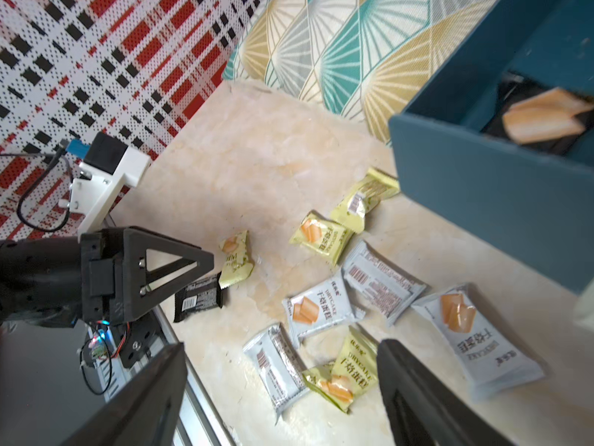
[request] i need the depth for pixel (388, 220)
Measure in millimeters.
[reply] I'd say 320 mm.
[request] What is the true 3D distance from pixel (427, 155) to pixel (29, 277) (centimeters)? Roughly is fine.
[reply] roughly 28 cm
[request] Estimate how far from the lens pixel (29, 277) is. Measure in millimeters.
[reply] Estimated at 179 mm.
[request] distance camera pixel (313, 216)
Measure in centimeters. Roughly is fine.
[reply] 34 cm or so.
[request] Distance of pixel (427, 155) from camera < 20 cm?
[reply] Yes
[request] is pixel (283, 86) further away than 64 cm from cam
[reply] No
